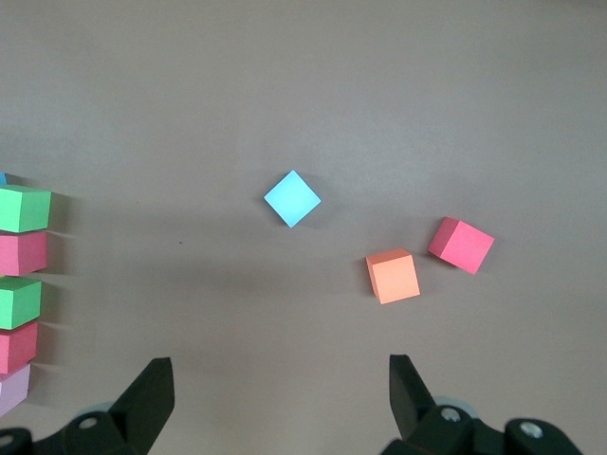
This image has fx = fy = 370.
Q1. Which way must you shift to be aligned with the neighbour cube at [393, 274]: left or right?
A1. Right.

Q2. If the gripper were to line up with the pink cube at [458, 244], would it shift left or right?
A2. Right.

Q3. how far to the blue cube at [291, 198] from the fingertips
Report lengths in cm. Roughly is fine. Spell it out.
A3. Thirty-eight centimetres.

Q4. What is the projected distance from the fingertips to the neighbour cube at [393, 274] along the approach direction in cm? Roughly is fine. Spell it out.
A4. Thirty-seven centimetres.

